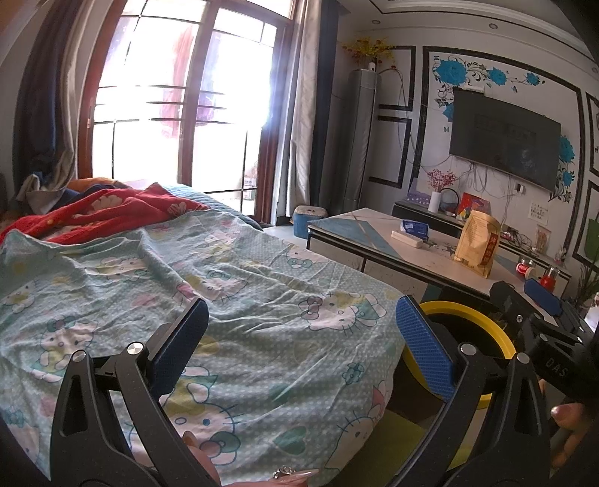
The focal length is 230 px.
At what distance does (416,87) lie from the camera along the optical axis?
190.0cm

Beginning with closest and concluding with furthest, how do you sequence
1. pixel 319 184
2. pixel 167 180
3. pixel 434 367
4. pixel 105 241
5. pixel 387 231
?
pixel 434 367, pixel 105 241, pixel 387 231, pixel 167 180, pixel 319 184

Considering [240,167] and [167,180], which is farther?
[240,167]

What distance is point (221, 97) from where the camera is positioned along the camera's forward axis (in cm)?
157.6

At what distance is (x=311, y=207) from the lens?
2.166 meters

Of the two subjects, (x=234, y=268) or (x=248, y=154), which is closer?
(x=234, y=268)

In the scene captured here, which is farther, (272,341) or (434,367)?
(272,341)

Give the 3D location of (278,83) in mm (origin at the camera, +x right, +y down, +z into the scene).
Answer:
(-198, -1467, 1817)

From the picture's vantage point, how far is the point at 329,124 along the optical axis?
2.155 metres

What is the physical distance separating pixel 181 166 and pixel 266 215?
1011mm

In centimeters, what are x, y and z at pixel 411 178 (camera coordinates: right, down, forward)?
(121.9, -65.3, 224.0)

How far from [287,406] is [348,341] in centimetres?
10.8

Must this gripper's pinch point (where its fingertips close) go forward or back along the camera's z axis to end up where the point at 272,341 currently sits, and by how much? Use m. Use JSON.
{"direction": "forward", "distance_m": 0.099}

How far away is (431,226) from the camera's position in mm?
1831

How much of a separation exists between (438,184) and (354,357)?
2240 millimetres

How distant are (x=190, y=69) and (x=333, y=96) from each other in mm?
1458

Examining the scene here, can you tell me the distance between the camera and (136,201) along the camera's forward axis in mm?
460

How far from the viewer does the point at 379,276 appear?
918 mm

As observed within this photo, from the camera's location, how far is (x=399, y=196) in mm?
2367

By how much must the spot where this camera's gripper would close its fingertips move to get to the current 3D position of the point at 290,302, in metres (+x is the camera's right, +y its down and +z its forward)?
(-0.012, 0.052, 0.179)

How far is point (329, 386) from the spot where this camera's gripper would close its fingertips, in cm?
12.2

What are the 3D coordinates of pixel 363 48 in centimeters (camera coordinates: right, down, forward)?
(76.7, -227.4, 196.9)

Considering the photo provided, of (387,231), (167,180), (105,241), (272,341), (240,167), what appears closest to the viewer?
(272,341)

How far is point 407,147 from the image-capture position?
2178 millimetres

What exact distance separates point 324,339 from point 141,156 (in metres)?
1.723

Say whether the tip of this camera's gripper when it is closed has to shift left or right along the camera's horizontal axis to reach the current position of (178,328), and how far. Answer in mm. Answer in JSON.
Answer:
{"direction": "left", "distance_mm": 47}

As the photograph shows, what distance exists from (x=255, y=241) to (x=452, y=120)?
2.429 meters
